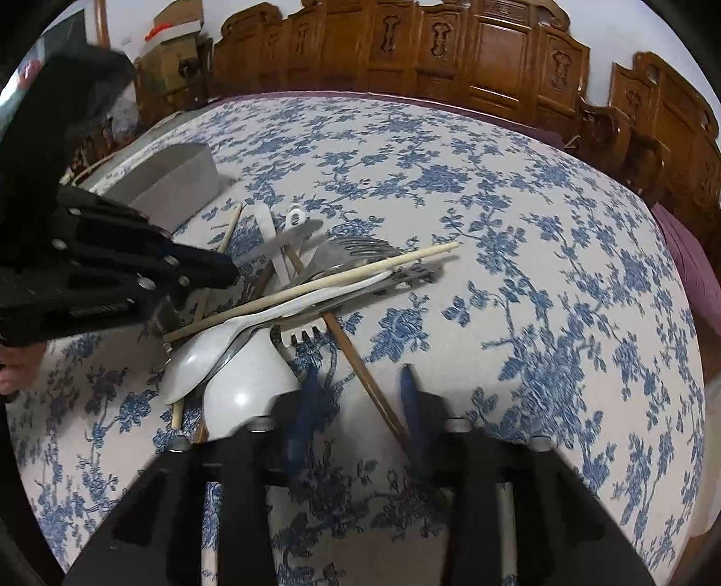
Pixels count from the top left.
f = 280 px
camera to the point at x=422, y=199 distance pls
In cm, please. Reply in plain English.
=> Roughly 22 centimetres.
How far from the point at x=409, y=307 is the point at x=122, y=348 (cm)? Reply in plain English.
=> About 20 centimetres.
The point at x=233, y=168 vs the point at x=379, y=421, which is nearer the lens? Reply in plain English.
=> The point at x=379, y=421 is closer.
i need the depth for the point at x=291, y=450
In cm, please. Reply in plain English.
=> Somewhere near 7 centimetres.
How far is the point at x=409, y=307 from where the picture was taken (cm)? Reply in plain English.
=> Estimated at 16 centimetres.
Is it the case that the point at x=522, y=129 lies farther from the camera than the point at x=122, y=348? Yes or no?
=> Yes.
